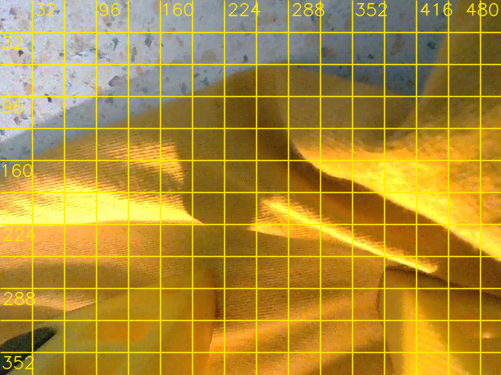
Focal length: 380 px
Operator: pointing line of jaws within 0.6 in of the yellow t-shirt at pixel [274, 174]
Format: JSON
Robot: {"answer": false}
